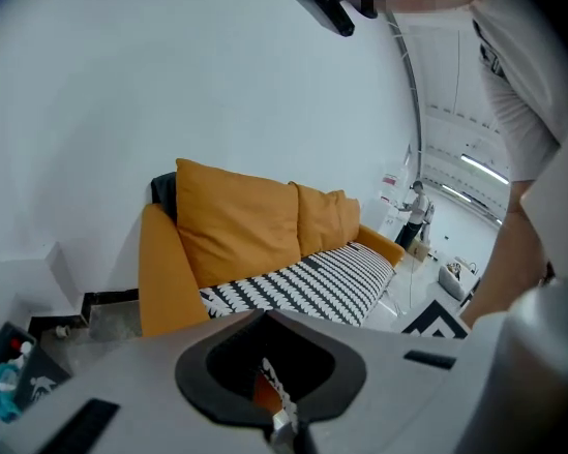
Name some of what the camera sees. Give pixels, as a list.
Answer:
- sofa cushions (234,225)
- person (417,211)

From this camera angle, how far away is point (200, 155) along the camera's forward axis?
514 millimetres

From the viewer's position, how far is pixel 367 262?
100.7 cm

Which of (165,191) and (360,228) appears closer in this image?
(165,191)

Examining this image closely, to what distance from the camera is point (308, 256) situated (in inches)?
30.62

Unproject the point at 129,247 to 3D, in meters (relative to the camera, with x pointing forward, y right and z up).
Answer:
(0.485, -0.661, -0.082)

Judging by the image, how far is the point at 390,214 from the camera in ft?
5.55

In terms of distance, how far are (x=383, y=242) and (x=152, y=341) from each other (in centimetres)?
153.3

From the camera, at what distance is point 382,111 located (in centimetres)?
114.0

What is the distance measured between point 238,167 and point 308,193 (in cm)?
32.8

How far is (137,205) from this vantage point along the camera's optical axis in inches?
17.34

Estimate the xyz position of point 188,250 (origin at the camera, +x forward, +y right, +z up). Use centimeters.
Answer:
(40.8, -28.1, -6.9)

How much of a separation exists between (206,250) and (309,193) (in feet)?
1.59

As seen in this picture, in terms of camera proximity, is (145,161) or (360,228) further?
(360,228)

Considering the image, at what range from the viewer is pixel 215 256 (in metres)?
0.44

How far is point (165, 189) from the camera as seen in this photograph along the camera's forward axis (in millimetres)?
470

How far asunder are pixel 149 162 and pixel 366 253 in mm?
1369
